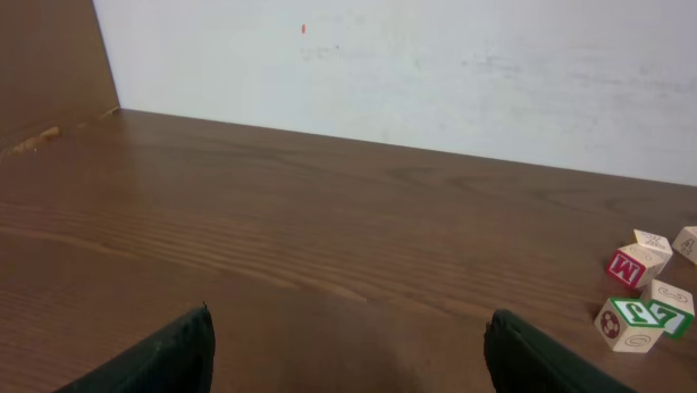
**Question:** Estimate, in the real 3D scene, the distance from the surface at 396,345 to the surface at 310,216. Give it in cm.
**Answer:** ~18.5 cm

**Question:** How far back from the surface at 208,319 is the surface at 213,301 along the optical axis? Give it in cm.
**Answer:** ~21.5 cm

**Question:** Work out how far the surface at 636,72 is from the camera's viewpoint. Give it in cm.
**Answer:** ~48.8 cm

**Question:** Need the camera-distance difference: the surface at 386,243 minus the surface at 472,295. Give it in cm.
**Answer:** ~5.5 cm

**Question:** In this image, is the surface at 310,216 over 30 cm away from the camera? Yes or no?
**Answer:** yes

**Question:** How far is the surface at 636,72 to the surface at 208,319? Give it in cm.
**Answer:** ~61.1 cm

**Question:** What is the distance between the camera and the surface at 396,345? Give it in cm.
**Answer:** ~28.4 cm

